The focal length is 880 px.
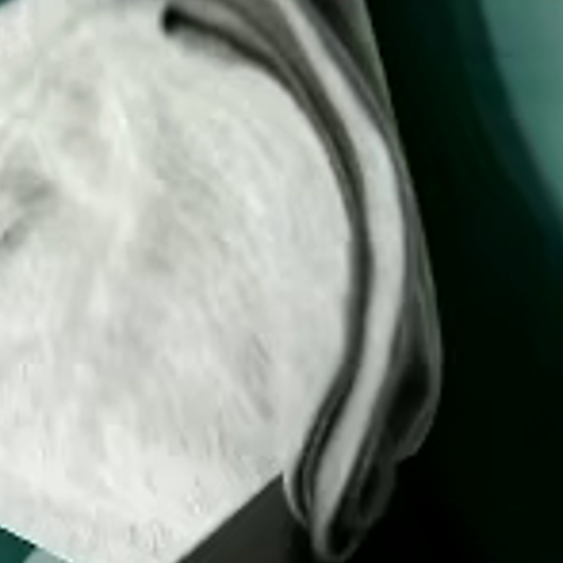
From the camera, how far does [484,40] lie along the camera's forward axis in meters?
0.111

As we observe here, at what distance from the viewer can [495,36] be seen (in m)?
0.110

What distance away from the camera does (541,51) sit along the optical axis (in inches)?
4.22

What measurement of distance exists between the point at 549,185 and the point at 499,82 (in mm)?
15

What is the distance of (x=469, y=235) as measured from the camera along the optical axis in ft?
0.417

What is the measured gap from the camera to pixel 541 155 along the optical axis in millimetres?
114

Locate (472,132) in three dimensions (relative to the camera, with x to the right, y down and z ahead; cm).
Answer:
(2.6, -2.0, 11.9)

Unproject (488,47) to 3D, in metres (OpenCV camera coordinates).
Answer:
(0.026, -0.029, 0.112)

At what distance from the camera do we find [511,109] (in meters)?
0.113

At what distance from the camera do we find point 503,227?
0.402 feet

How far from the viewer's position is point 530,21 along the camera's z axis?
106 millimetres

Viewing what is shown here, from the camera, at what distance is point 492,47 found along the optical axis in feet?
0.365

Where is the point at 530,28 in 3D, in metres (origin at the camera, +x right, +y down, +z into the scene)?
(0.029, -0.030, 0.107)
